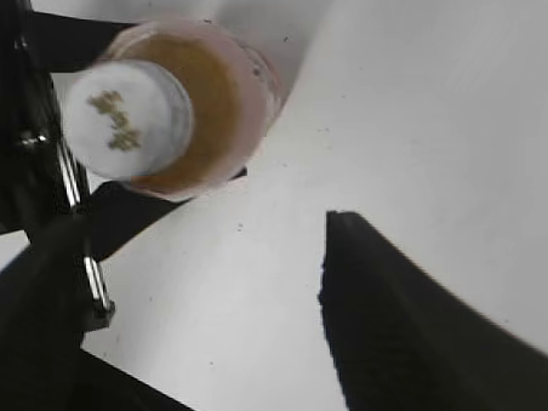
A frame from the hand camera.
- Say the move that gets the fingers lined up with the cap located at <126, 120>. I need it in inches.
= left by 0.7 / up by 0.8
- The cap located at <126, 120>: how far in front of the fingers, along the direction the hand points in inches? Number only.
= 1.0
